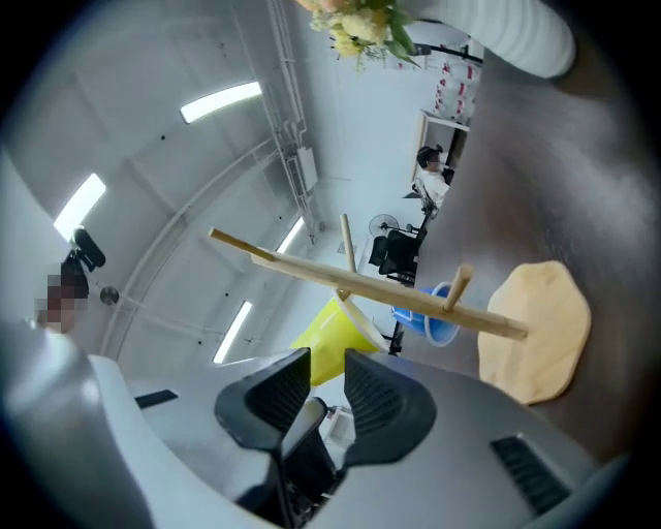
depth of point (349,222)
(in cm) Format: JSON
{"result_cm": 454.9}
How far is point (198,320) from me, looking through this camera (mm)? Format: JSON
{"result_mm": 2220}
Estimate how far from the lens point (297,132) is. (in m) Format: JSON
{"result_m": 2.326}
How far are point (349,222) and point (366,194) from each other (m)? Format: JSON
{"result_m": 1.140}
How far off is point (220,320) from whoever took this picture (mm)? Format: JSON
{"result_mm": 2608}
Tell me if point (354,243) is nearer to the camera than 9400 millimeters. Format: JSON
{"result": true}
